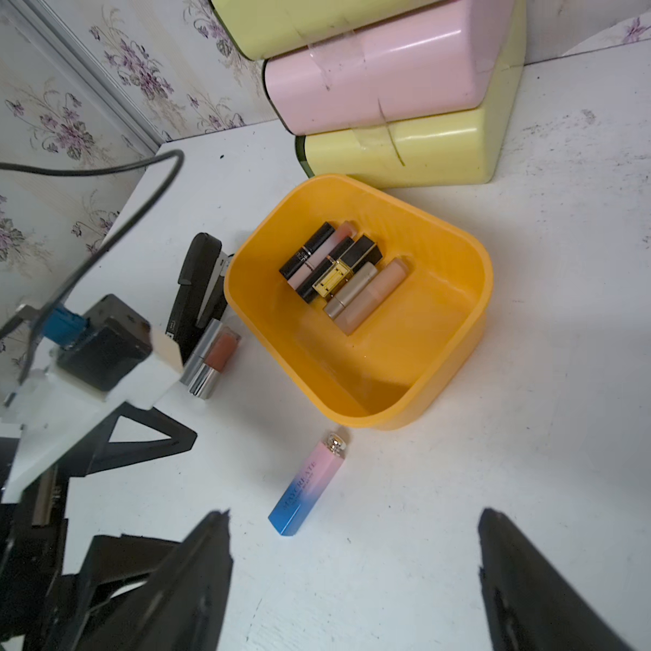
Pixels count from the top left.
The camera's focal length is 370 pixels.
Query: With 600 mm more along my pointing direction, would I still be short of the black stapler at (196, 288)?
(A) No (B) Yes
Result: A
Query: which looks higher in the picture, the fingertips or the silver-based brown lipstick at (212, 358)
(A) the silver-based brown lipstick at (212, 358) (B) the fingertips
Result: A
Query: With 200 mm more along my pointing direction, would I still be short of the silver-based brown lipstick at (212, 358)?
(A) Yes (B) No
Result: A
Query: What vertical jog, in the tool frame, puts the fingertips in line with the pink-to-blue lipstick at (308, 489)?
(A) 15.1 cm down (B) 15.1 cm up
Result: A
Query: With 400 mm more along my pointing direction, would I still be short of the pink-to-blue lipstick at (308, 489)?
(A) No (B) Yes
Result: A
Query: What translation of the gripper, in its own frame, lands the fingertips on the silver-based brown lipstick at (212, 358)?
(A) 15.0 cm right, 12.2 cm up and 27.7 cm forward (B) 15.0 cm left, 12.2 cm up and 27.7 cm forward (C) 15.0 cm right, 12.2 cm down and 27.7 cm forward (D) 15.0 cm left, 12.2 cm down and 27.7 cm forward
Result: D
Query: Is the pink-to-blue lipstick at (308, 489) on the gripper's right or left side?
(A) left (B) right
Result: A
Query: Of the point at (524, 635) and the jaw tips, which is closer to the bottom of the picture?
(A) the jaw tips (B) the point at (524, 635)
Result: B
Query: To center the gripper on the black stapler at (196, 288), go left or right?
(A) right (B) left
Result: B
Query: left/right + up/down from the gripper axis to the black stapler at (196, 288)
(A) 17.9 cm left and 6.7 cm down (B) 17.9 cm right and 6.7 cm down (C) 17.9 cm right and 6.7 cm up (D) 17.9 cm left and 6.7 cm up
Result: A
